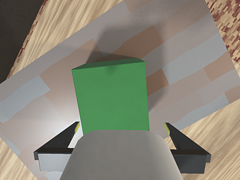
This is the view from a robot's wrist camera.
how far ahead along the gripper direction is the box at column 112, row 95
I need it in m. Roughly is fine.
About 0.06 m.

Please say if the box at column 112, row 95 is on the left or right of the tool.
Left!

